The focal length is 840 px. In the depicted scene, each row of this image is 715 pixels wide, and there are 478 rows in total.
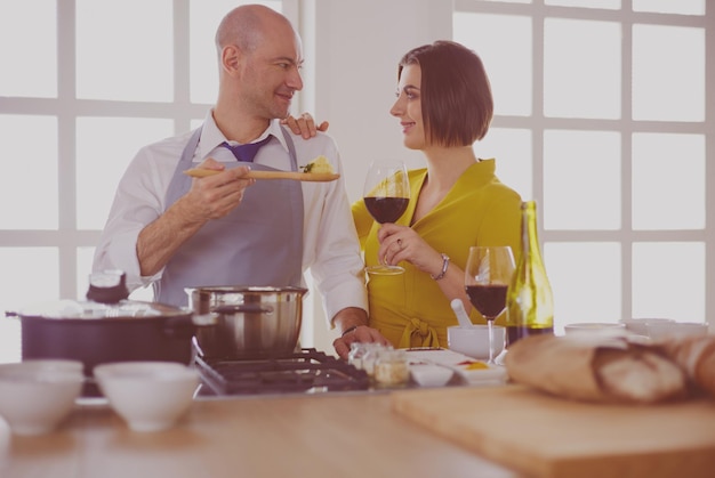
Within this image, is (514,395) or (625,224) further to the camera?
(625,224)

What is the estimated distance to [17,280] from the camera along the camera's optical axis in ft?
11.1

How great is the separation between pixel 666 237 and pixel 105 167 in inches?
106

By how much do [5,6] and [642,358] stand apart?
3171 mm

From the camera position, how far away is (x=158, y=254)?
6.98 feet

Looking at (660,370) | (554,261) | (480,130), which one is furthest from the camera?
(554,261)

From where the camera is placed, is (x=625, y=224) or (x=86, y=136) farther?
(x=625, y=224)

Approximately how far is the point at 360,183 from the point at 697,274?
6.41 ft

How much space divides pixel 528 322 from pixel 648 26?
10.2 ft

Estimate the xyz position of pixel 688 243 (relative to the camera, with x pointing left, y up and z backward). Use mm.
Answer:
(-1690, -23, -4297)

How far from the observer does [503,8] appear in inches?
155

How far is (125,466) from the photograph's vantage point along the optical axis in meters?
0.88

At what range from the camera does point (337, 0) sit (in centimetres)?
351

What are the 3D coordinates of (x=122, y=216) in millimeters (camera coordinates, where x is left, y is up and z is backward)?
(647, 63, -2316)

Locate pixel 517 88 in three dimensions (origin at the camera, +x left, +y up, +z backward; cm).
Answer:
(-77, 72, -404)

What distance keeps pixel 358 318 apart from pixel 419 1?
1851mm

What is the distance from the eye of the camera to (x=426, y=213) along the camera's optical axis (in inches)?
96.3

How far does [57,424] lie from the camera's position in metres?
1.04

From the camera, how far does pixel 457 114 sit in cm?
243

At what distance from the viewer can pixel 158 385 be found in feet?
3.29

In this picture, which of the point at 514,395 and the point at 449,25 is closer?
the point at 514,395

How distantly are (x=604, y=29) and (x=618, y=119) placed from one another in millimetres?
452

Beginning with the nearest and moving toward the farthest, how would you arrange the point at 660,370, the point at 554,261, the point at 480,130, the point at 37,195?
the point at 660,370 → the point at 480,130 → the point at 37,195 → the point at 554,261
